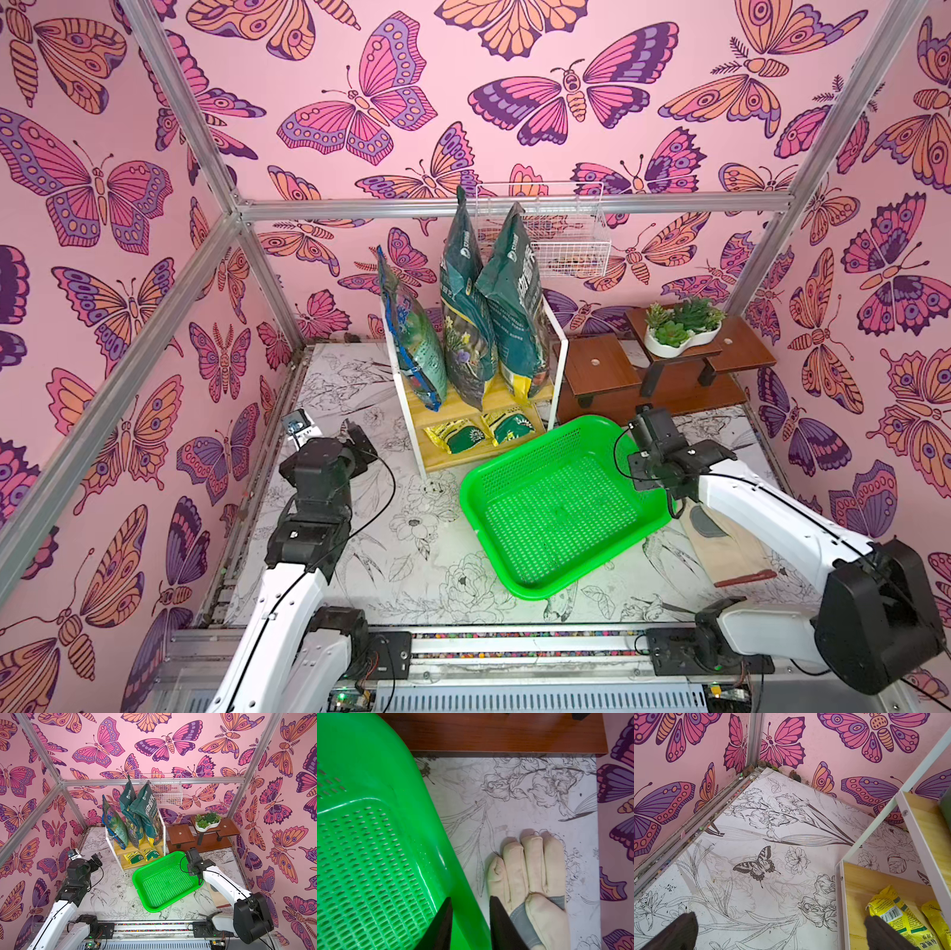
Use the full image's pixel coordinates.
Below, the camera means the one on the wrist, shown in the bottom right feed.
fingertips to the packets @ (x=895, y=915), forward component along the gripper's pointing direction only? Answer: 4.7 inches
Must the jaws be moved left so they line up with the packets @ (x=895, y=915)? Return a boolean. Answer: false
